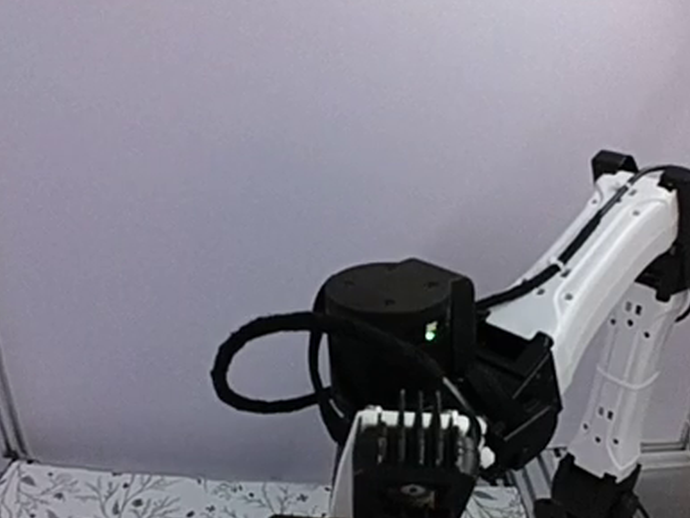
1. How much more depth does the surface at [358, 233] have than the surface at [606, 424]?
19.8 centimeters
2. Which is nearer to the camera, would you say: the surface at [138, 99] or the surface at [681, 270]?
the surface at [681, 270]
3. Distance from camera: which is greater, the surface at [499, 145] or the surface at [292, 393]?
the surface at [292, 393]
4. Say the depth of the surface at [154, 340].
76.1 centimeters
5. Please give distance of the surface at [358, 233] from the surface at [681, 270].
37.4 centimeters
